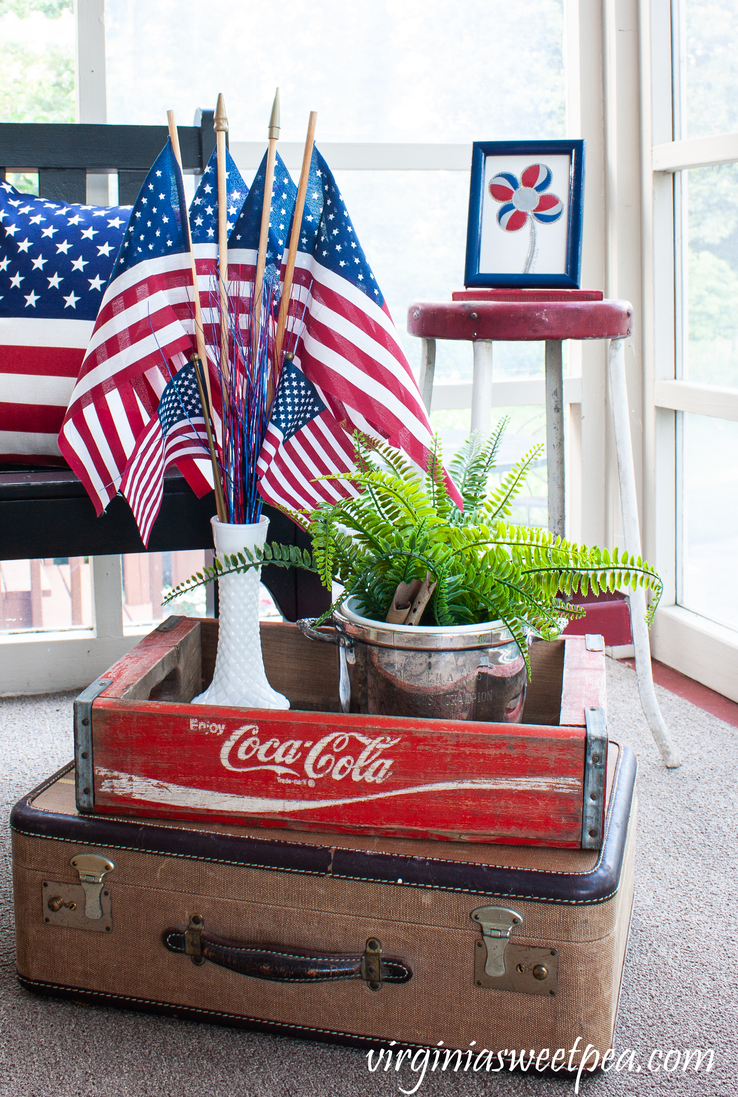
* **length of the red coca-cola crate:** 0.47 meters
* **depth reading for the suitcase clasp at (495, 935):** 1.22 meters
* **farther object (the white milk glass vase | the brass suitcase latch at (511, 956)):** the white milk glass vase
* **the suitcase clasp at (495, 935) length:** 0.06 meters
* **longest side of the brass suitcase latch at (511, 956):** 0.10 meters
